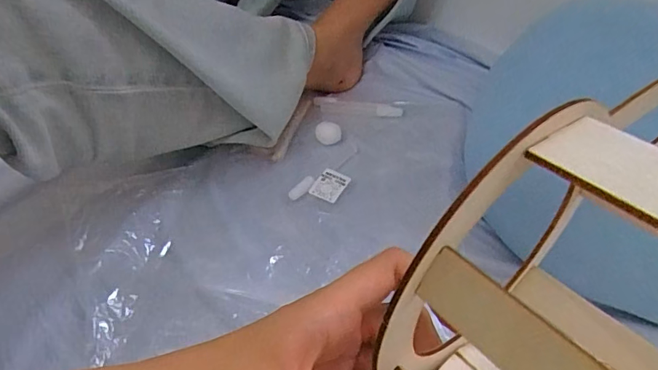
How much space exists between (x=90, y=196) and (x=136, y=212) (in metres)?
0.05

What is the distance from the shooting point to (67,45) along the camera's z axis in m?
0.32

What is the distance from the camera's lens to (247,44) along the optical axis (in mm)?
458

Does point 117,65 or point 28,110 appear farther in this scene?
point 117,65

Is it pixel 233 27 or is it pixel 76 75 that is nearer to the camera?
pixel 76 75

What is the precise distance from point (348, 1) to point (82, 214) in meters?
0.38

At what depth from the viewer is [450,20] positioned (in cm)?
63.4

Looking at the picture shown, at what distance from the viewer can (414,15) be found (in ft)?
2.00

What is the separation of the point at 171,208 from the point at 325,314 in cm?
31.5

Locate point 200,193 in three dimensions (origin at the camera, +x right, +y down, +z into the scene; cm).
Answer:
(-13.5, 0.9, 47.8)

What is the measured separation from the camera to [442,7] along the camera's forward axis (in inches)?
24.21

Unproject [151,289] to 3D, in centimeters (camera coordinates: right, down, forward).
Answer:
(-15.5, 9.1, 40.0)

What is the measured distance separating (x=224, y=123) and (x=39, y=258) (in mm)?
211

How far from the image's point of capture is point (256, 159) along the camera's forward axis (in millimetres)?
509

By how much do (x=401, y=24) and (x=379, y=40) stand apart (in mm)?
36

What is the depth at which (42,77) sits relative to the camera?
323mm

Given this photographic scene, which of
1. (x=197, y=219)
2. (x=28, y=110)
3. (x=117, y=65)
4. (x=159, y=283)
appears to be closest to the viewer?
(x=28, y=110)

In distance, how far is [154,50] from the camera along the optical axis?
0.38 meters

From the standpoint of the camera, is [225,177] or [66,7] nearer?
[66,7]

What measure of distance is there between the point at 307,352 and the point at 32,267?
13.94 inches

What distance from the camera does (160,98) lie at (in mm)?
407

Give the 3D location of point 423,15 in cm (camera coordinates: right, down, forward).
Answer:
(12.7, -22.8, 61.4)

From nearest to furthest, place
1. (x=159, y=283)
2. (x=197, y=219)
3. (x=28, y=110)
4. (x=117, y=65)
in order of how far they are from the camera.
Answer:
1. (x=28, y=110)
2. (x=117, y=65)
3. (x=159, y=283)
4. (x=197, y=219)
